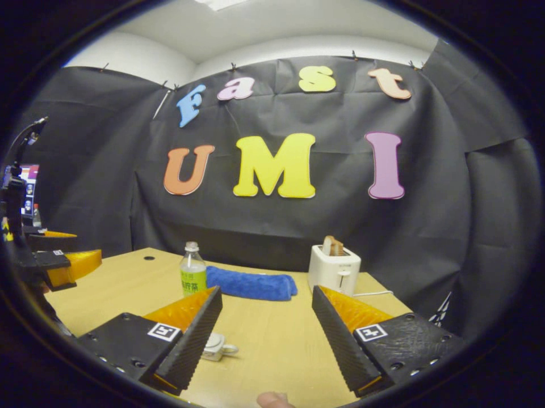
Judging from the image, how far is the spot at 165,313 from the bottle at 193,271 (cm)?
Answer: 28.7cm
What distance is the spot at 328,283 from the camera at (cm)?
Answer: 44.0cm
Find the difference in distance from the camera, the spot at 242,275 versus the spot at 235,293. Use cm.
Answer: 12.5cm
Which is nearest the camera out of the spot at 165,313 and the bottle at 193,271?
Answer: the spot at 165,313
